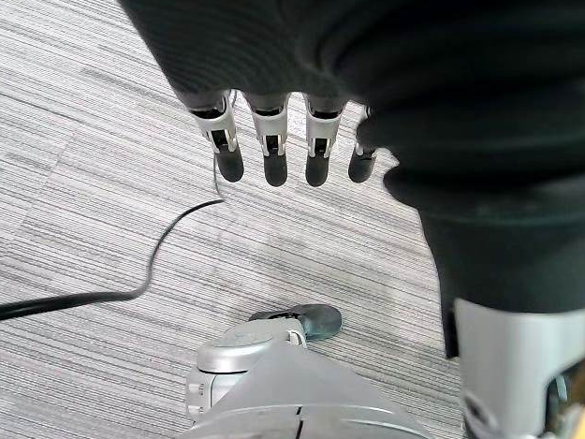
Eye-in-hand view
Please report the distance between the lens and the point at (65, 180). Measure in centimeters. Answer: 54.6 centimeters
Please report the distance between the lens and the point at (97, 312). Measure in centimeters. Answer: 50.1 centimeters
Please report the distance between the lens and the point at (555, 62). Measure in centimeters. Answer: 3.7 centimeters
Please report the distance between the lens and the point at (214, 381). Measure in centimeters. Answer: 26.8 centimeters
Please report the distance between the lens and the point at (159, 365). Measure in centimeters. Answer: 49.4 centimeters
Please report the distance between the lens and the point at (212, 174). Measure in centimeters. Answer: 59.2 centimeters
